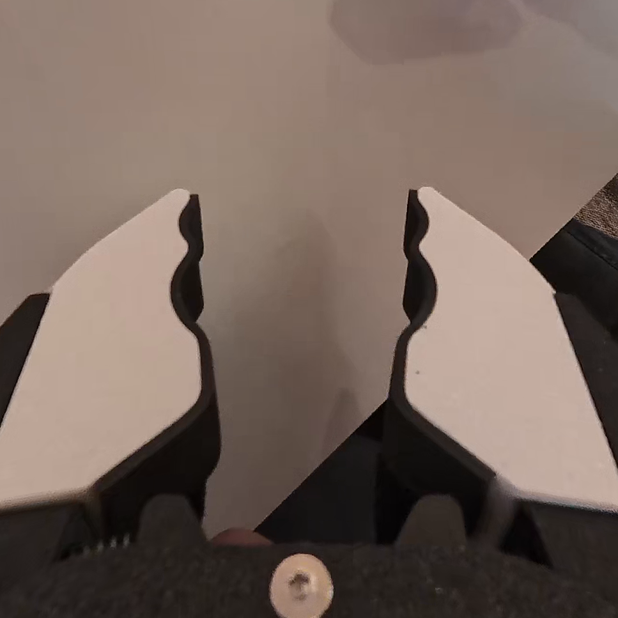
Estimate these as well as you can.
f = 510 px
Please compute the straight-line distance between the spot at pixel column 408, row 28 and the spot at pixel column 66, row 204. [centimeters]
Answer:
20.0cm
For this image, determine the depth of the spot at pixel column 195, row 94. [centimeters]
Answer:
21.9cm
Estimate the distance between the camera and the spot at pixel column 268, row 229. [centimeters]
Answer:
21.2cm
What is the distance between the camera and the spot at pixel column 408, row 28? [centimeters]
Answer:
26.3cm
